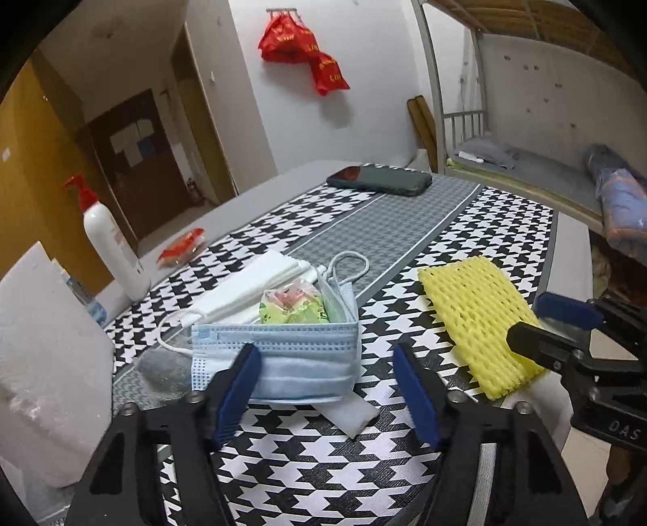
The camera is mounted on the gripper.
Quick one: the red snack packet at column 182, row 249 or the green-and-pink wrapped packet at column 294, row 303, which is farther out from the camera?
red snack packet
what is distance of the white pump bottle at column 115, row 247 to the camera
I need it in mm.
229
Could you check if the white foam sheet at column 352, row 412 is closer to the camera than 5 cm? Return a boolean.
False
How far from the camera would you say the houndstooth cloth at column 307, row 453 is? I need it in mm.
115
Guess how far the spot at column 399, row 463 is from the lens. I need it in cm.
10.1
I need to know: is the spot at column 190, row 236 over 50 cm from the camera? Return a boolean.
False
